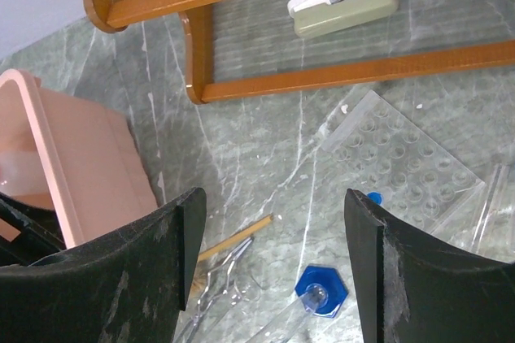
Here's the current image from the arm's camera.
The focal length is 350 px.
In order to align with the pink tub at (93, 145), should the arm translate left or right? left
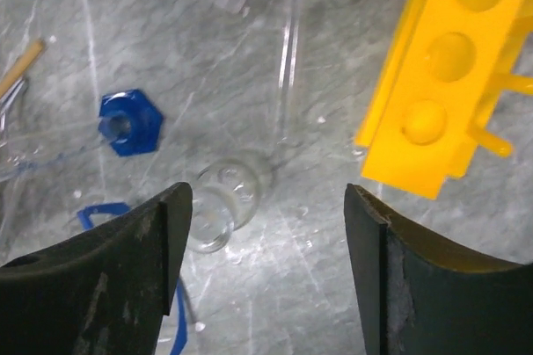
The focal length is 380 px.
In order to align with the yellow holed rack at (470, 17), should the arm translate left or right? right
